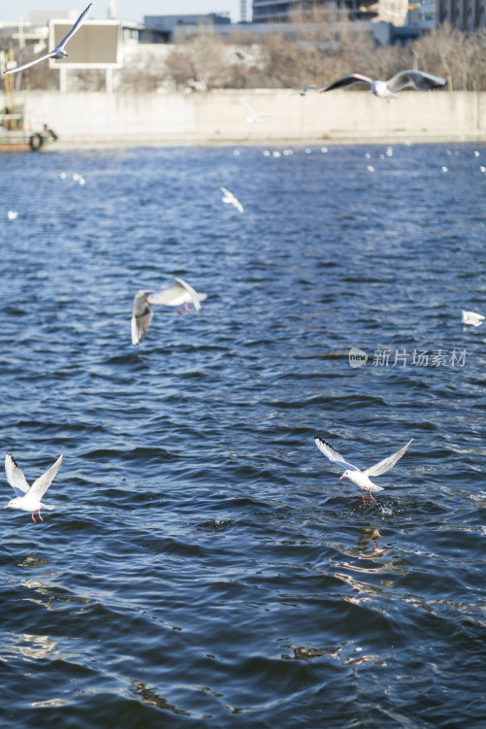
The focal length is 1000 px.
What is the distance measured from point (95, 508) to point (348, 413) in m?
4.28

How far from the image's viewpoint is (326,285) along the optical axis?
22082mm

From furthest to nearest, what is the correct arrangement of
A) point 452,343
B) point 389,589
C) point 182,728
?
point 452,343
point 389,589
point 182,728

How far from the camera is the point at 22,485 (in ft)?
29.9

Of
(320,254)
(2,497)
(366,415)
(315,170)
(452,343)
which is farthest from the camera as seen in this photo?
(315,170)

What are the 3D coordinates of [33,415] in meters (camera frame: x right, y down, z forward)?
(-2.79, 0.68, 13.29)

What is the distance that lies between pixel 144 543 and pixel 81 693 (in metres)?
2.34

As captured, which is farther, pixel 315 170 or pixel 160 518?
pixel 315 170

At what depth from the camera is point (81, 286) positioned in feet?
76.3

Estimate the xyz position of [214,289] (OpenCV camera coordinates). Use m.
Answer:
(-0.63, -1.67, 22.36)

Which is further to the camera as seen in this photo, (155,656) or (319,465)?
(319,465)

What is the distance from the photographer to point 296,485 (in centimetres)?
1076

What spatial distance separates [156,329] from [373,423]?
7.09 meters

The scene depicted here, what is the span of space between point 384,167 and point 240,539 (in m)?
56.6

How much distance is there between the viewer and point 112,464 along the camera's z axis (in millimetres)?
11517

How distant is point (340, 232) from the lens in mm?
31595

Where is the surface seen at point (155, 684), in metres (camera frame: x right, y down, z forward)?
(-0.62, 2.29, 7.16)

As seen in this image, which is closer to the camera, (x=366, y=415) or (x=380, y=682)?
(x=380, y=682)

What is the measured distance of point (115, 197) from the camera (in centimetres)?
4738

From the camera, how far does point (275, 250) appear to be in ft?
91.3

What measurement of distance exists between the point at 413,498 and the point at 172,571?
2.84 metres

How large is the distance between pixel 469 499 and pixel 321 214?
2801 cm

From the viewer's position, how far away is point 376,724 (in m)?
6.68
